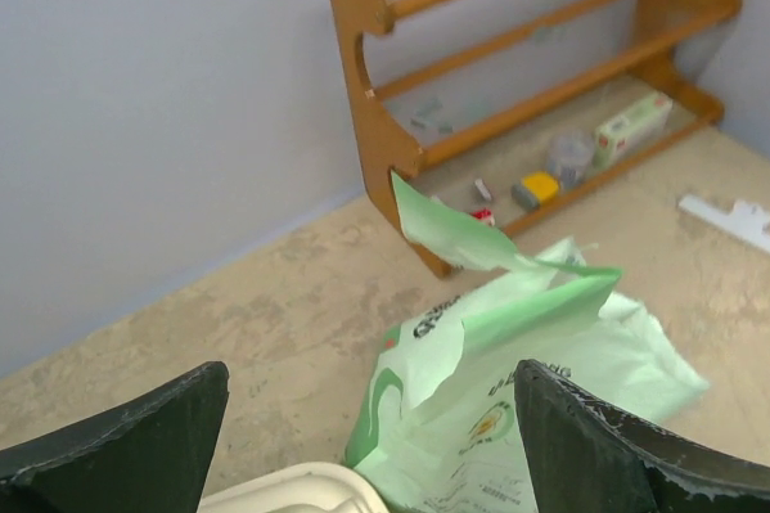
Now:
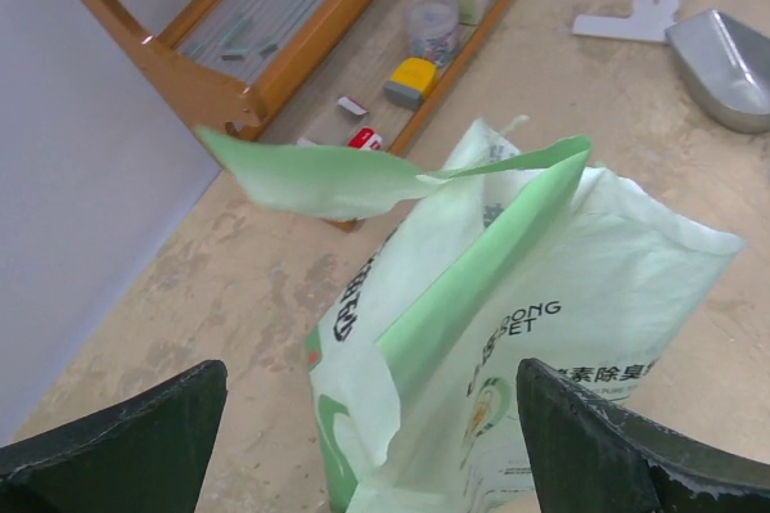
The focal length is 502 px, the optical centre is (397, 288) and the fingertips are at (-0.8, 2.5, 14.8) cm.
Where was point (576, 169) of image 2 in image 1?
[604, 285]
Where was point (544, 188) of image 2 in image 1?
[577, 287]
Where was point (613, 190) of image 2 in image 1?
[642, 321]
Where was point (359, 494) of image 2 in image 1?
[373, 454]
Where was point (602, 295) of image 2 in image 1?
[601, 379]
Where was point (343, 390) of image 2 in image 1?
[407, 366]
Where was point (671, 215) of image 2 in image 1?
[675, 355]
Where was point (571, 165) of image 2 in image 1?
[601, 281]
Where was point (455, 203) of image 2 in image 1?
[532, 281]
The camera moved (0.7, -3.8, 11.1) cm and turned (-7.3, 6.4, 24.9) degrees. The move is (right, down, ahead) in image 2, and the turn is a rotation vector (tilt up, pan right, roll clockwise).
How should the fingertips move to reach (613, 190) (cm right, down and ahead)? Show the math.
Match in image 1: (642, 321)
Lens distortion: small
Corrected for the turn = (642, 321) rotated by (7.3, -6.4, -24.9) degrees = (558, 168)
Disparity in x = 558 - 613 = -55 px
Pixels from centre = 558 - 397 = 161 px
Depth = (focal length * move right - pixels from centre * move ahead) / disparity = (502 * 0.7 - 161 * 11.1) / (-55) = (351.4 - 1787.1) / (-55) = -1435.7 / (-55) = 26.1 cm
Right of the camera = (x - centre x) * depth / focal length = (613 - 397) * 26.1 / 502 = 11.2 cm
Down from the camera = (y - centre y) * depth / focal length = (190 - 288) * 26.1 / 502 = -5.1 cm
Offset = (right, down, depth) - fingertips = (11.2, -5.1, 26.1) - (-0.8, 2.5, 14.8) = (12.0, -7.6, 11.3) cm
Between the fingers? no
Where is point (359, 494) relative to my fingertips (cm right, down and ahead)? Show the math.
Match in image 1: (373, 454)
Lens distortion: small
Corrected for the turn = (373, 454) rotated by (7.3, -6.4, -24.9) degrees = (377, 395)
Disparity in y = 395 - 494 = -99 px
Pixels from centre = 395 - 288 = 107 px
Depth = (focal length * move down - pixels from centre * move ahead) / disparity = (502 * (-3.8) - 107 * 11.1) / (-99) = (-1907.6 - 1187.7) / (-99) = -3095.3 / (-99) = 31.3 cm
Right of the camera = (x - centre x) * depth / focal length = (359 - 397) * 31.3 / 502 = -2.4 cm
Down from the camera = (y - centre y) * depth / focal length = (494 - 288) * 31.3 / 502 = 12.8 cm
Offset = (right, down, depth) - fingertips = (-2.4, 12.8, 31.3) - (-0.8, 2.5, 14.8) = (-1.6, 10.3, 16.5) cm
Between the fingers? no
